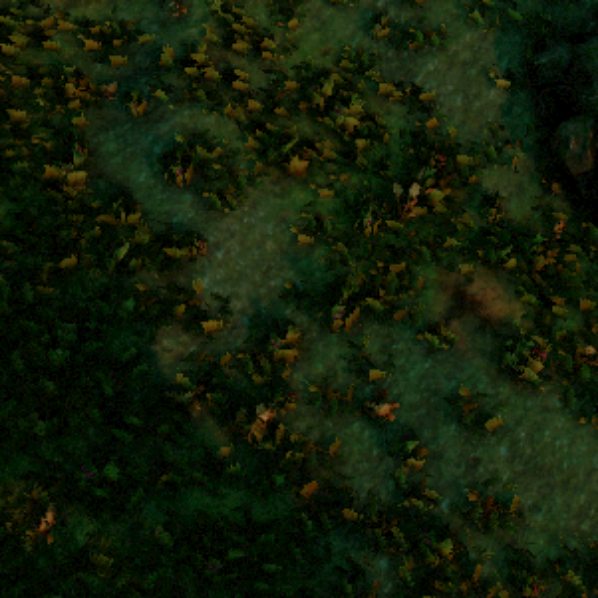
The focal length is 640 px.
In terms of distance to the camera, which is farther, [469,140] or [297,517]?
[469,140]

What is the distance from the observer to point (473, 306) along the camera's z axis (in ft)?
31.7

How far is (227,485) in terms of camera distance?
8.13 m

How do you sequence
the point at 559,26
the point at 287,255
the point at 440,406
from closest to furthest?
the point at 440,406, the point at 287,255, the point at 559,26

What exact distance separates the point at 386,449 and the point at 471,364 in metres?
1.78

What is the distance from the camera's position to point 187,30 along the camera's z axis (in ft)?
34.6

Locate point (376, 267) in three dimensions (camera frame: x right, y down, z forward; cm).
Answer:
(117, -44, 990)

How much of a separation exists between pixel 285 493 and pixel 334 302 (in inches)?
112

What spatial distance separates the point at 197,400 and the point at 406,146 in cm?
562

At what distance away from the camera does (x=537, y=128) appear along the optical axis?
1152 centimetres

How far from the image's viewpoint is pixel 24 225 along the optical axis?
8438 mm

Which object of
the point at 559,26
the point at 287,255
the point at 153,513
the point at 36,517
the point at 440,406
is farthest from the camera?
the point at 559,26

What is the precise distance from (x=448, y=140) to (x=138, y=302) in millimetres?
6016

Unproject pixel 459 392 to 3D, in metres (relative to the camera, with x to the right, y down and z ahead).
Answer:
(2.28, 1.38, 9.12)

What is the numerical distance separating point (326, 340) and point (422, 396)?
159 centimetres

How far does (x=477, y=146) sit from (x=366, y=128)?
6.37ft

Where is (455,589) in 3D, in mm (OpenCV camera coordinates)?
(2081, 3892, 8266)

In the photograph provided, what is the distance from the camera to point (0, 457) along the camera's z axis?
6.89 metres

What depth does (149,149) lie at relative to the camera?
971cm

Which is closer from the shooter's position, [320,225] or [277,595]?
[277,595]

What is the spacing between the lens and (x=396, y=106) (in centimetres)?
1119

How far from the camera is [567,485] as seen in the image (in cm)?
889

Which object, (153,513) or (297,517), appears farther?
(297,517)
